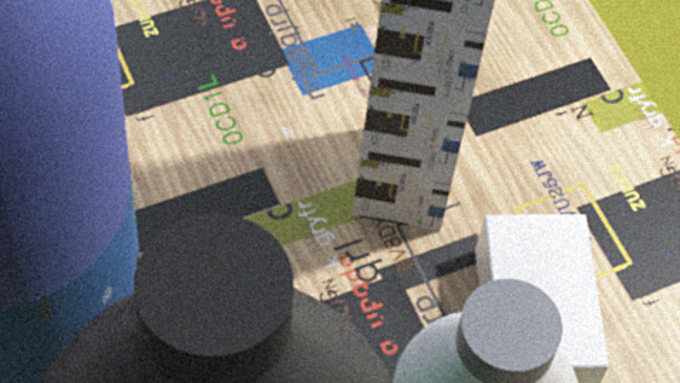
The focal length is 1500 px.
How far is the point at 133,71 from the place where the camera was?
0.685m

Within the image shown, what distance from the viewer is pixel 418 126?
58.6 cm

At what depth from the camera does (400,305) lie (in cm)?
63.2

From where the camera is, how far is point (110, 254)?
1.533ft

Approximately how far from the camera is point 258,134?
0.672m

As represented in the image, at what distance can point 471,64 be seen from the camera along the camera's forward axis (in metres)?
0.548

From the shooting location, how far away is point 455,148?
596 mm
